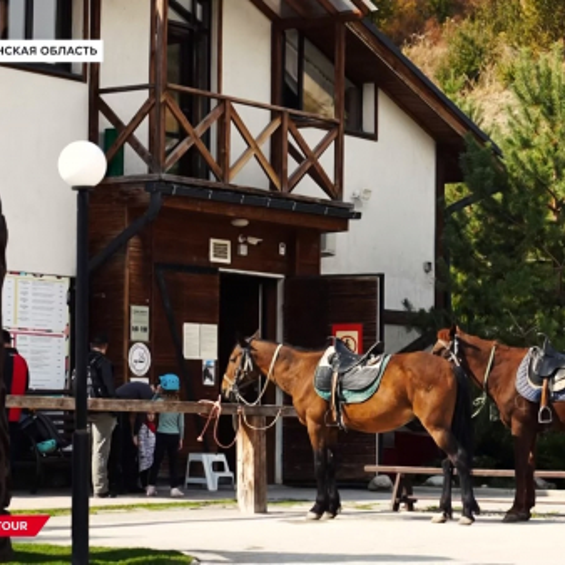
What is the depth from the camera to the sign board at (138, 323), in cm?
1892.2
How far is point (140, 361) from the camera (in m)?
18.859
